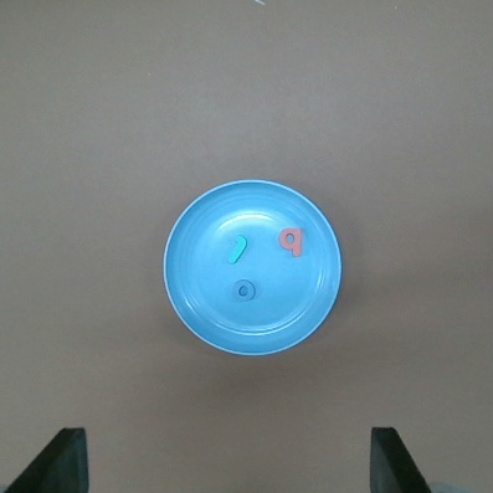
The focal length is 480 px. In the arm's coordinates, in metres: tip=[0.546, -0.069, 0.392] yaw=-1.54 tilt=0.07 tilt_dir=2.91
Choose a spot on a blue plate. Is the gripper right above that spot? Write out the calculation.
Blue plate: at (252, 266)
Where the gripper would land: (258, 258)
Error right in the picture ≈ -0.006 m
Error up in the picture ≈ -0.009 m
Picture right, in the arm's axes = (cos(yaw), sin(yaw)) = (cos(-1.54), sin(-1.54)) = (0.031, -1.000)
Picture up, in the arm's axes = (-sin(yaw), cos(yaw)) = (1.000, 0.031)
Move = error right × picture right + error up × picture up = -0.006 × (0.031, -1.000) + (-0.009) × (1.000, 0.031) = (-0.009, 0.006) m
Goal = tip + move = (0.546, -0.069) + (-0.009, 0.006) = (0.537, -0.063) m
Length of the move = √((-0.009)² + 0.006²) = 0.011 m
Lined up (within 0.02 m)? 0.011 < 0.02, so yes
